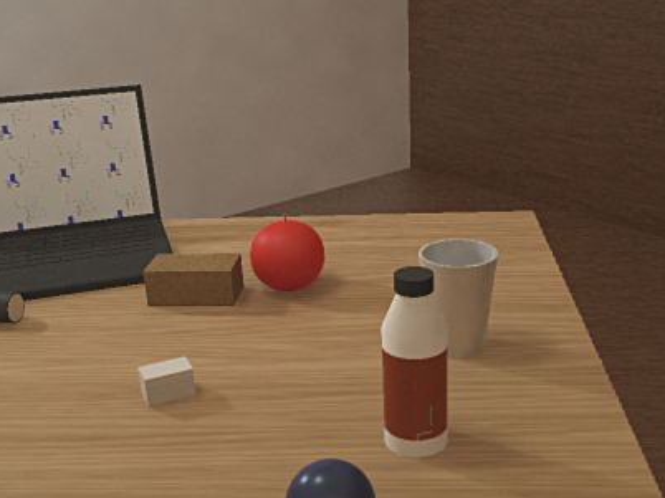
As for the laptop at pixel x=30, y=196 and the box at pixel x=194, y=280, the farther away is the laptop.
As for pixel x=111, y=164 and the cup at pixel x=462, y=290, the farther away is pixel x=111, y=164.
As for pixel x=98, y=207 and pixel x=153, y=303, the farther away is pixel x=98, y=207.
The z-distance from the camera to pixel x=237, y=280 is 1.005 m.
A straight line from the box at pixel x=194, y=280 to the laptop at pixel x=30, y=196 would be 0.352 m long.
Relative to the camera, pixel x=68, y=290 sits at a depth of 1.039 m.
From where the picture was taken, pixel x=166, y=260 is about 1.013 m away.
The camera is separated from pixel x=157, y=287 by 0.991 m.
